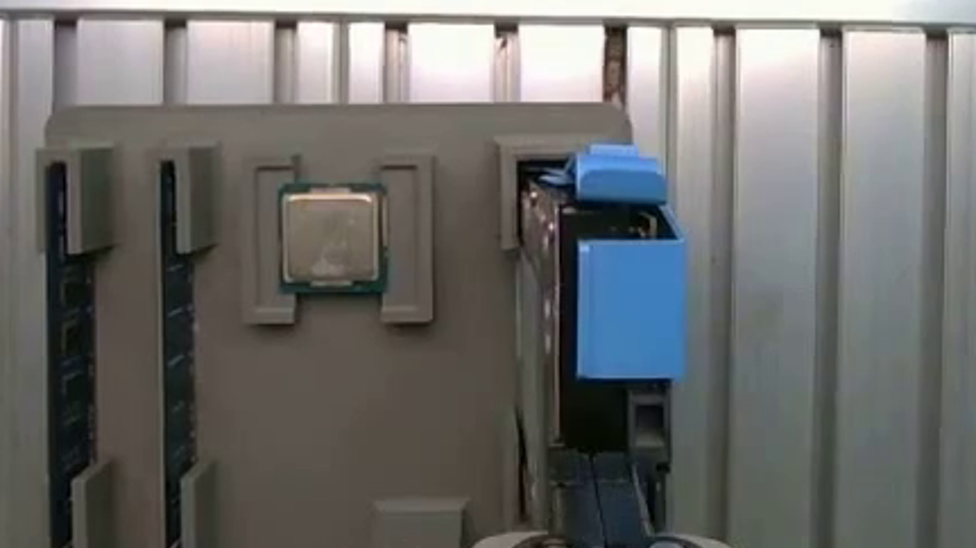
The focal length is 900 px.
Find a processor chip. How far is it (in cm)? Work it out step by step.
Location: (331, 241)
Edge pixels: (279, 237), (383, 237)
Size in pixels = 383 − 279 = 104 px
Physical size ≈ 3.6 cm
Distance = focal length × physical size ÷ size in pixels = 900 × 3.6 ÷ 104 = 31.2 cm
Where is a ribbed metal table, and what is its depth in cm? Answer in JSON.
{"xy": [938, 277], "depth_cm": 33.2}
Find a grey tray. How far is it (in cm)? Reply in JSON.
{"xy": [442, 465], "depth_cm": 32.0}
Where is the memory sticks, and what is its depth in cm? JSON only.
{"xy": [69, 367], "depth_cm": 29.7}
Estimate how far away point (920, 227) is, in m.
0.33
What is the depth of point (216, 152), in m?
0.31
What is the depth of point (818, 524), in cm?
33.1
